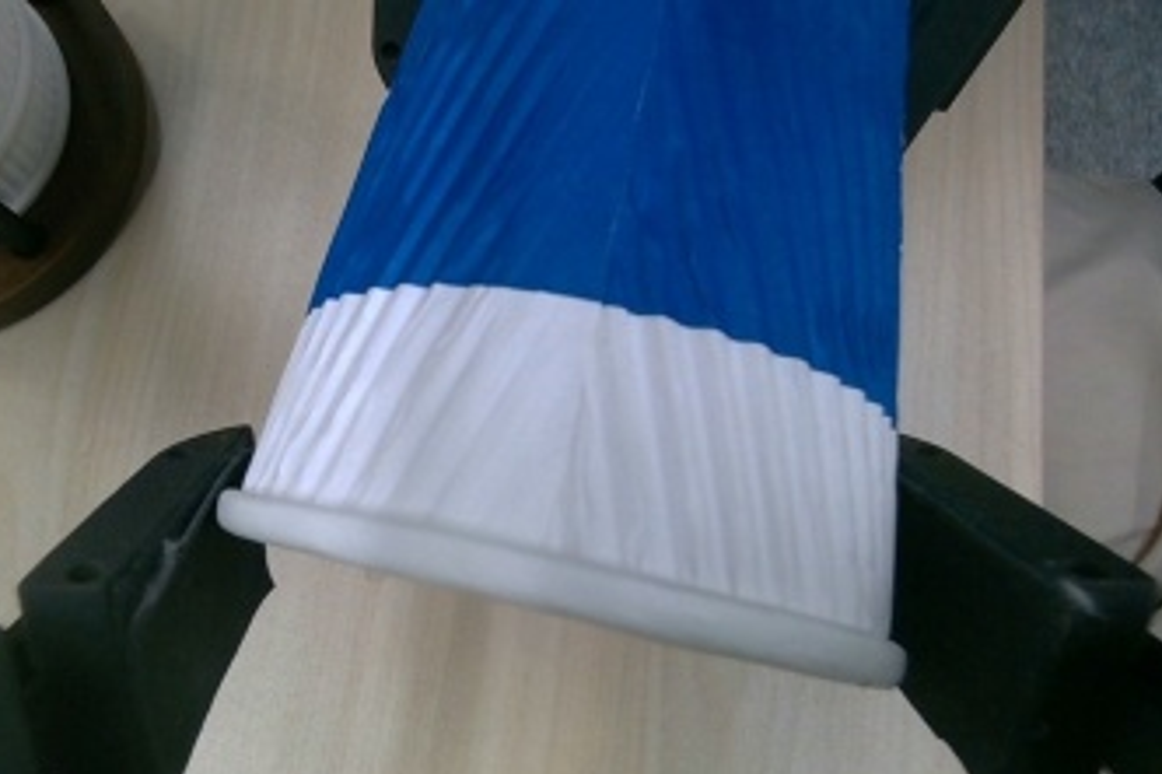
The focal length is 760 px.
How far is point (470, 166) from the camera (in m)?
0.064
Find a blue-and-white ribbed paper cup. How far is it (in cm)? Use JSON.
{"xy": [579, 432], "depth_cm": 6.6}
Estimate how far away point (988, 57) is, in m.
0.201
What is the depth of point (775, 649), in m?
0.068
